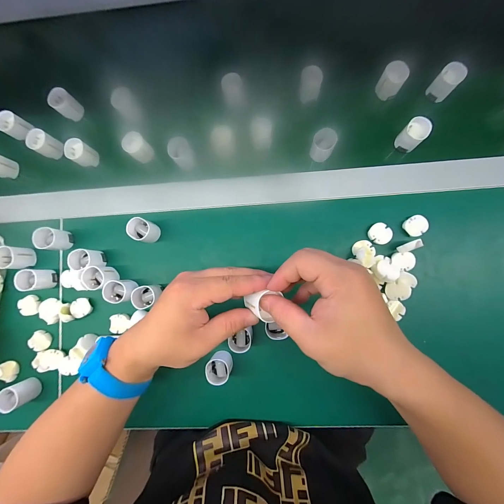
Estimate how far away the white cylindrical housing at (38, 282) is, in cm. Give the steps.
Edges: (13, 282), (57, 276)
Real span ≈ 6.0 cm
Span in pixels = √((57 - 13)² + (282 - 276)²) = 44 px
Focal length ≈ 250 px
Distance = focal length × real span / span in pixels = 250 × 6.0 / 44 = 34.1 cm
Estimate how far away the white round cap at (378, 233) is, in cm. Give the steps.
Edges: (367, 233), (393, 233)
Real span ≈ 3.4 cm
Span in pixels = 393 - 367 = 26 px
Distance = focal length × real span / span in pixels = 250 × 3.4 / 26 = 32.7 cm
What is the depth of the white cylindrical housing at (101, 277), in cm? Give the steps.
Edges: (80, 278), (120, 278)
Real span ≈ 5.4 cm
Span in pixels = 120 - 80 = 40 px
Distance = focal length × real span / span in pixels = 250 × 5.4 / 40 = 33.8 cm
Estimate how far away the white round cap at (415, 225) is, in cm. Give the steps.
Edges: (401, 225), (429, 225)
Real span ≈ 3.6 cm
Span in pixels = 429 - 401 = 28 px
Distance = focal length × real span / span in pixels = 250 × 3.6 / 28 = 32.1 cm
